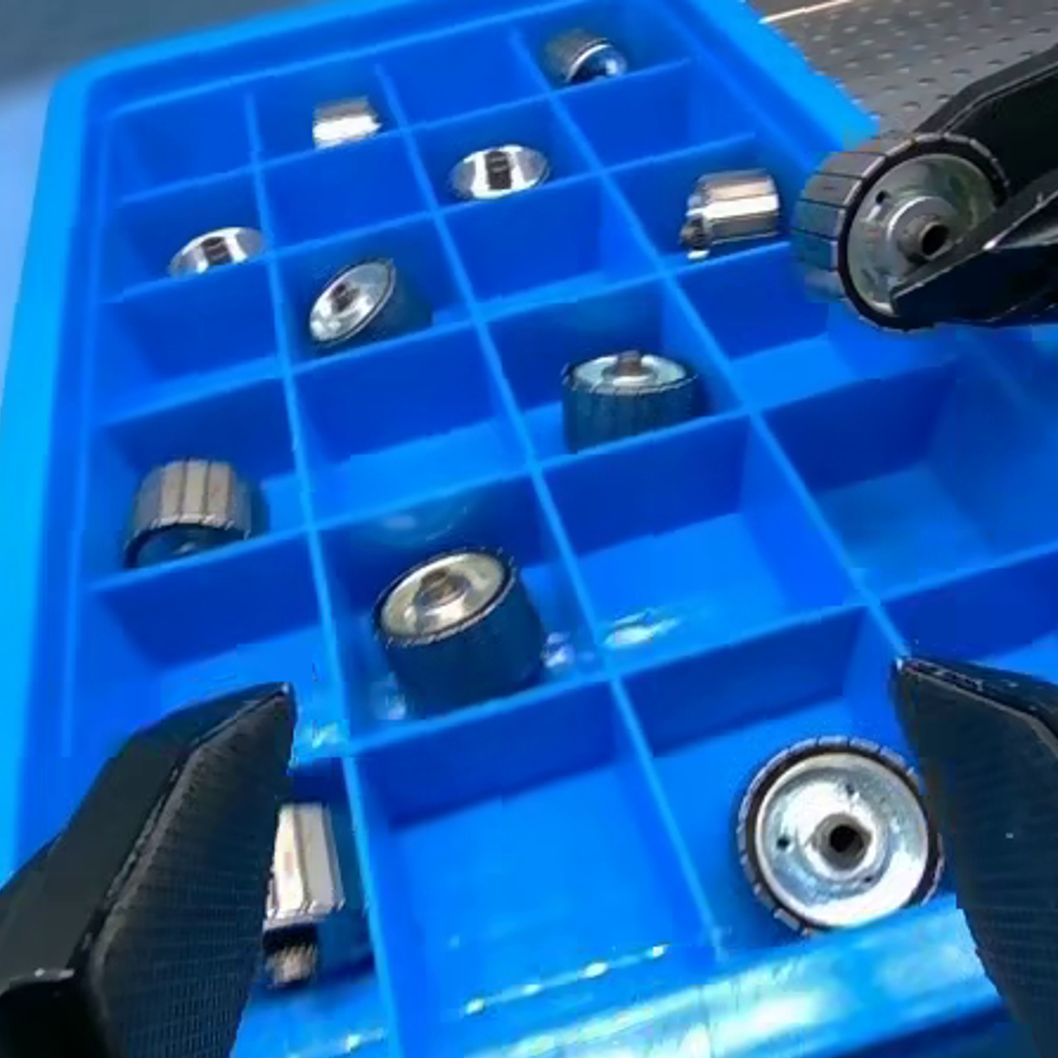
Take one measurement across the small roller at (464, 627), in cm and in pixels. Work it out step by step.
Actual size ≈ 3.2 cm
Edges: (389, 657), (530, 601)
Size in pixels = √((530 - 389)² + (657 - 601)²) = 152 px
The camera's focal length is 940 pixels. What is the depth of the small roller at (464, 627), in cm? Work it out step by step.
Depth = focal length × actual size / size in pixels = 940 × 3.2 / 152 = 19.8 cm
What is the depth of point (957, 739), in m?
0.092
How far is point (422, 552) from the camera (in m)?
0.214
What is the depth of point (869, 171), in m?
0.173
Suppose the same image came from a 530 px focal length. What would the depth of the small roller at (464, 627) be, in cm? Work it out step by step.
Depth = focal length × actual size / size in pixels = 530 × 3.2 / 152 = 11.2 cm
